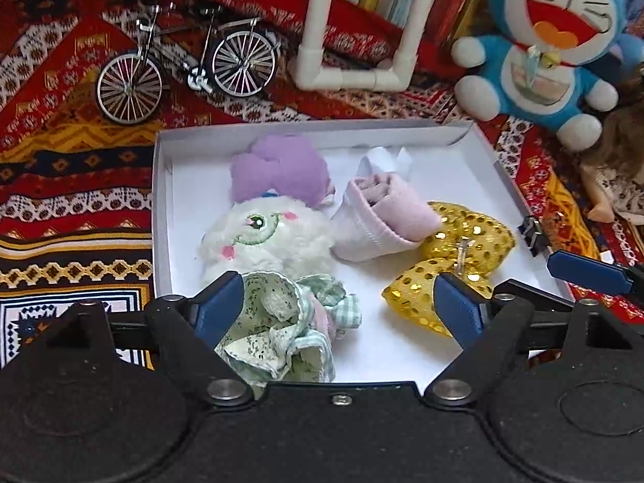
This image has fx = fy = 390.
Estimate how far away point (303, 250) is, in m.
0.236
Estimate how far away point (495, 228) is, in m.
0.278
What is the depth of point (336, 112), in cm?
38.5
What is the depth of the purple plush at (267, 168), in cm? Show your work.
Physical size ≈ 7.3 cm
Edge pixels: (231, 166), (328, 173)
Size in pixels = √((328 - 231)² + (173 - 166)²) = 97 px
Distance = focal length × physical size / size in pixels = 390 × 7.3 / 97 = 29.4 cm
